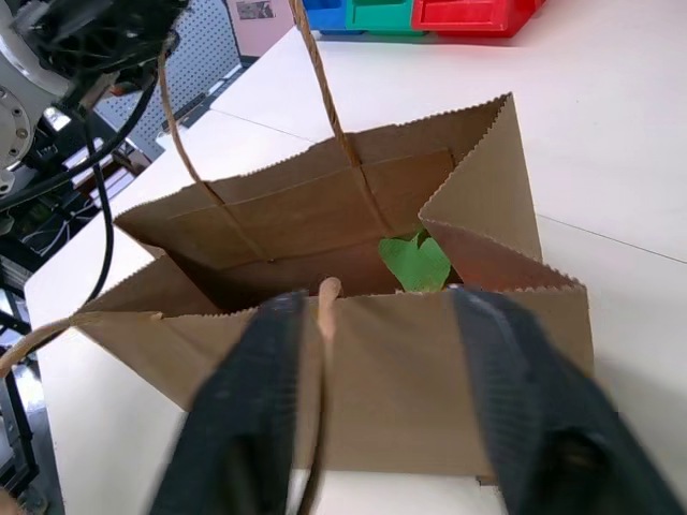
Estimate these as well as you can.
how far the spot at pixel (406, 323) from the spot at pixel (67, 40)
Measure in meters. 0.189
camera to the spot at pixel (644, 414) distance pls
Measure in meters. 0.204
Quick one: depth of the spot at pixel (406, 323), in meters? 0.124
